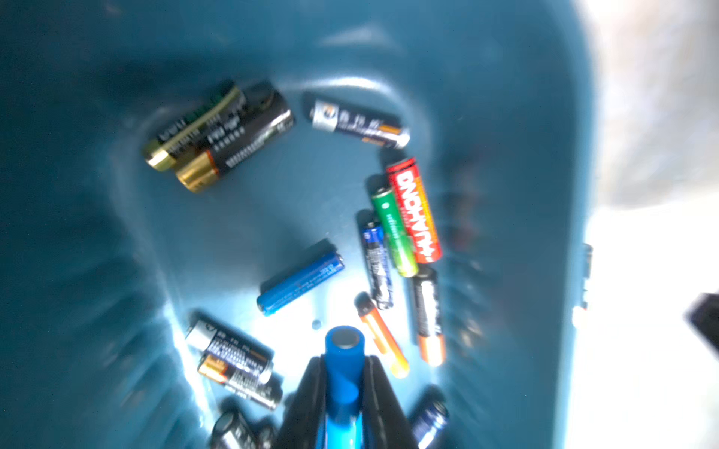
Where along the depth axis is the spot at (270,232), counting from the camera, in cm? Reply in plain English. In camera coordinates, the spot at (270,232) has a depth of 11.7 cm.
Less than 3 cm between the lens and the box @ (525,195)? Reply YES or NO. NO
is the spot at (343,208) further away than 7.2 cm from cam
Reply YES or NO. YES
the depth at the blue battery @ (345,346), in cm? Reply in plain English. The blue battery @ (345,346) appears at a camera distance of 8.2 cm.
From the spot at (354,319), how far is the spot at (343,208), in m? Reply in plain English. The distance separating the spot at (354,319) and the spot at (343,208) is roughly 0.057 m.
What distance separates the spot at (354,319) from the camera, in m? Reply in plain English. From where the picture was taken, the spot at (354,319) is about 0.135 m away.
